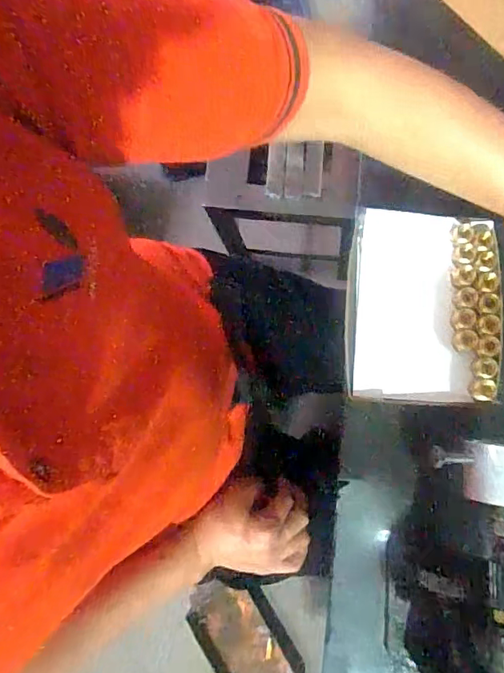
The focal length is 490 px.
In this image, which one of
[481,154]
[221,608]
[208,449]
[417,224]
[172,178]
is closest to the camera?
[481,154]

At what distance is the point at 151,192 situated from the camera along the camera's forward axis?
2.319 ft

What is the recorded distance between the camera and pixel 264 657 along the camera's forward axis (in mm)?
978

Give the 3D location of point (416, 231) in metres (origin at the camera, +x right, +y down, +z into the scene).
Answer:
(0.140, -0.090, 0.393)

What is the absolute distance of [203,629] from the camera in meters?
1.02

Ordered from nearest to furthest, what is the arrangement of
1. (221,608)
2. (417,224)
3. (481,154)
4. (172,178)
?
(481,154) → (417,224) → (172,178) → (221,608)

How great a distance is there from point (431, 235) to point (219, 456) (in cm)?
29.1

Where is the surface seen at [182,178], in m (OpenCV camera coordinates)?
(-0.092, -0.228, 0.703)

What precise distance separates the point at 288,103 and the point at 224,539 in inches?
16.10

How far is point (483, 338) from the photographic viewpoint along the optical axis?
1.205 ft

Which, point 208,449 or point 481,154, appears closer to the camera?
point 481,154

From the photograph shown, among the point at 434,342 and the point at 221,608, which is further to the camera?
the point at 221,608

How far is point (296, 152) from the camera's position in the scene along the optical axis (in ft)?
2.20

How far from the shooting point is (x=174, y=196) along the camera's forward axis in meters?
0.71

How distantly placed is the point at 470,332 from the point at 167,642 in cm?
92.6

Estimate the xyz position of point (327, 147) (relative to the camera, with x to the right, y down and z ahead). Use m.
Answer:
(0.109, -0.268, 0.660)

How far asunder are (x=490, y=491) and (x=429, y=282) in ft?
0.64

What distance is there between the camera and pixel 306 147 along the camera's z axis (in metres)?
0.67

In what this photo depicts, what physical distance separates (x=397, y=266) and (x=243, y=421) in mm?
238

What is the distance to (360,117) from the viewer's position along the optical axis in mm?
283

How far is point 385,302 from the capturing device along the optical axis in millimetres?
409

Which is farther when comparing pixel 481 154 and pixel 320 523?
pixel 320 523

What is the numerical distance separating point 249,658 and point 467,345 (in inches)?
34.07
